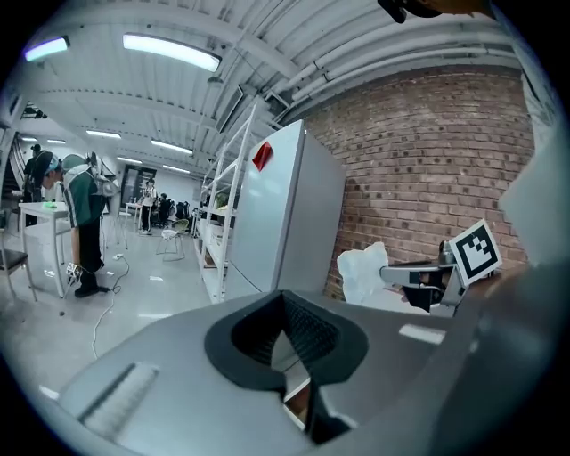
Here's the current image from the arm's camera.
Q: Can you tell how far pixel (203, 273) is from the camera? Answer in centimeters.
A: 155.7 cm
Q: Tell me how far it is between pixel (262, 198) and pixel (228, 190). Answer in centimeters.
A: 159.5 cm
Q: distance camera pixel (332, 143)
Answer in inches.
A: 43.4 in
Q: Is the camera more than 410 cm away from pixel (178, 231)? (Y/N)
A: N
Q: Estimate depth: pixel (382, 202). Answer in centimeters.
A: 75.9 cm
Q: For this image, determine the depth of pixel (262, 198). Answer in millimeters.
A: 683 mm
